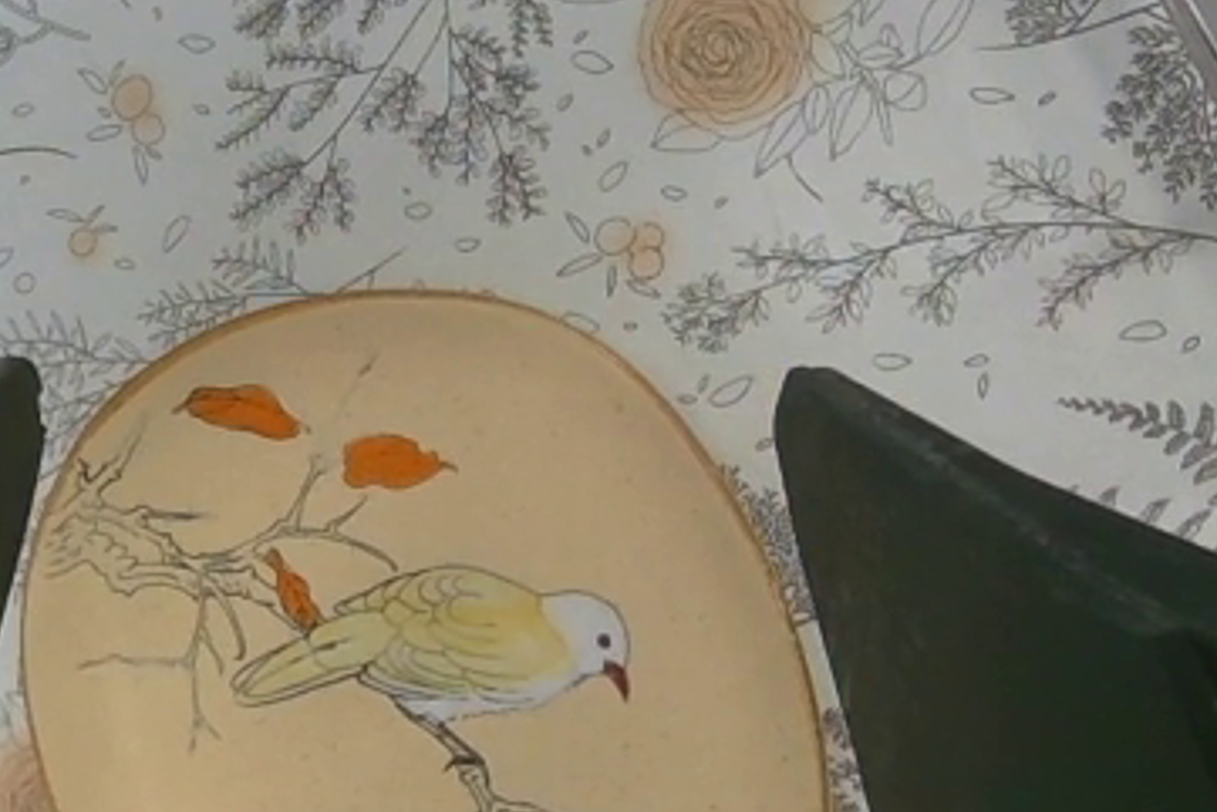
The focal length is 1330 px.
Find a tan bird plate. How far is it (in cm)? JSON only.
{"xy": [426, 712], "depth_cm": 32.4}
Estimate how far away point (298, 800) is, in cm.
33.5
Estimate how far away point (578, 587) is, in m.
0.310
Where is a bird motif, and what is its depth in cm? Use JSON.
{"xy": [456, 641], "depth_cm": 32.2}
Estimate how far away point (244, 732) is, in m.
0.340
